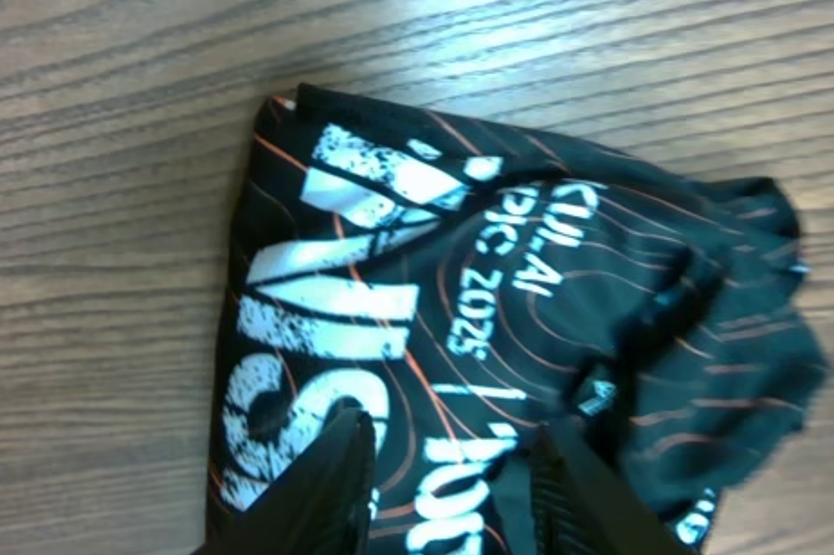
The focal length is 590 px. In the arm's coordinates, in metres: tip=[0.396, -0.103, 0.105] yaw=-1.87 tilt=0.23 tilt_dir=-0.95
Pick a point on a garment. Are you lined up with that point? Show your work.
Garment: pixel (494, 280)
Where the gripper would land: (414, 267)
Gap right in the picture: about 0.026 m
Gap up in the picture: about -0.005 m
Picture right, in the arm's axes = (cos(yaw), sin(yaw)) = (cos(-1.87), sin(-1.87)) = (-0.295, -0.956)
Picture up, in the arm's axes = (-sin(yaw), cos(yaw)) = (0.956, -0.295)
Move = gap right * picture right + gap up * picture up = 0.026 * (-0.295, -0.956) + (-0.005) * (0.956, -0.295) = (-0.012, -0.023) m
New position = tip + move = (0.396, -0.103) + (-0.012, -0.023) = (0.384, -0.126) m
Distance to move = sqrt((-0.012)^2 + (-0.023)^2) = 0.026 m
Lined up (within 0.02 m)? 0.026 >= 0.02, so no
